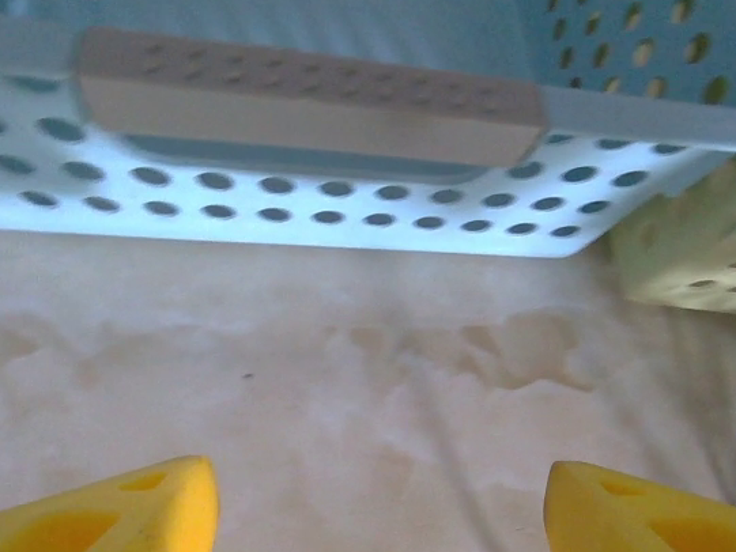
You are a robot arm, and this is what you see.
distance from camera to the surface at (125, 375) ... 0.145m
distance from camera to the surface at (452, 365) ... 0.164m
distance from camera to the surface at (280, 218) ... 0.147m
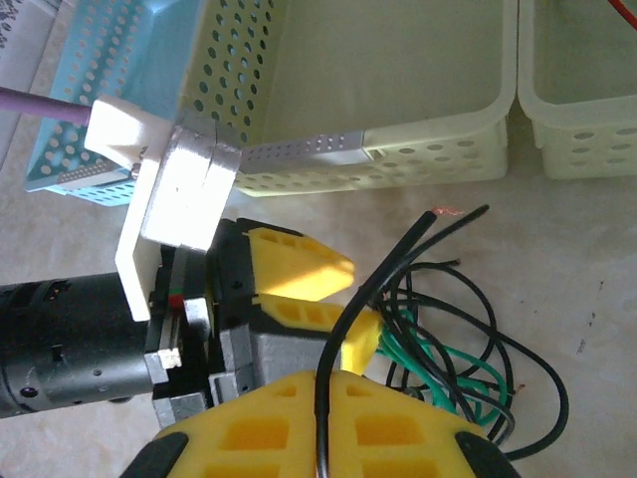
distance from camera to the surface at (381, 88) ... 0.288m
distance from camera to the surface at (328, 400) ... 0.077m
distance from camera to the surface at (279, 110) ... 0.333m
